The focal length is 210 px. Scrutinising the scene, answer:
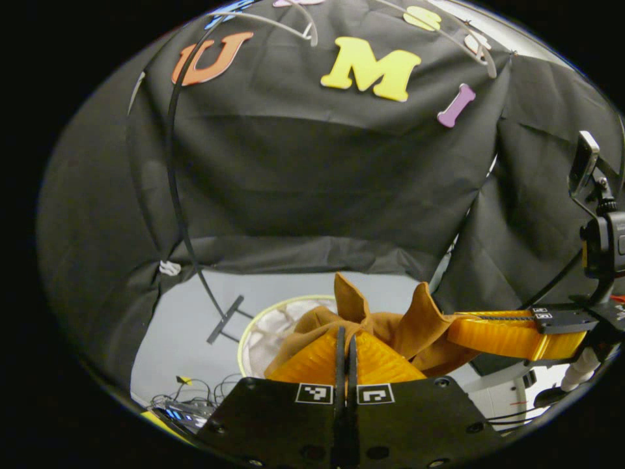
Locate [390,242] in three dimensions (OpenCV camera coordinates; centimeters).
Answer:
(39.4, 4.7, 101.2)

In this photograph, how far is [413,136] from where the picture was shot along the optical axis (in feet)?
2.190

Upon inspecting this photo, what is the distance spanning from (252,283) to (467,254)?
43.14 inches

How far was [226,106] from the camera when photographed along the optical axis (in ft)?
1.835

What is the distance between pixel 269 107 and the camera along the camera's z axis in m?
0.576

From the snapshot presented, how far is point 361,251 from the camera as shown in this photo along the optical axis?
1035 millimetres

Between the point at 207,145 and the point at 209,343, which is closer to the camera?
the point at 207,145

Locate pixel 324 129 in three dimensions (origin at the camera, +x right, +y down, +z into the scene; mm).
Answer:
(24, -408, 640)

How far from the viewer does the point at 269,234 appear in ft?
3.249

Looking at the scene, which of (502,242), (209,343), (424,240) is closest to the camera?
(502,242)

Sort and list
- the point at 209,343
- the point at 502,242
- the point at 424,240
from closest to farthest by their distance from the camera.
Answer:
the point at 502,242, the point at 209,343, the point at 424,240

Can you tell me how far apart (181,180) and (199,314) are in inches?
28.75

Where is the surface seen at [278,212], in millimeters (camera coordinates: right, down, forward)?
(-146, -106, 877)

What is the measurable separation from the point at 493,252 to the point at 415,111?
72.9 cm

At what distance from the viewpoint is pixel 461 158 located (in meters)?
0.696

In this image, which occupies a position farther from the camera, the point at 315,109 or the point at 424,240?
the point at 424,240

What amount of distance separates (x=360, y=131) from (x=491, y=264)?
2.646 ft

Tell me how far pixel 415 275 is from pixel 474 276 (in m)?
0.345

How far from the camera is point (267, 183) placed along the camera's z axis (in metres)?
0.780

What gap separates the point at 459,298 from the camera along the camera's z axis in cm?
76.9

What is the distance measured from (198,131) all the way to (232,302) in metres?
0.899

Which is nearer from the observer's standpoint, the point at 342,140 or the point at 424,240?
the point at 342,140

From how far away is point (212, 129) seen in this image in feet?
2.002
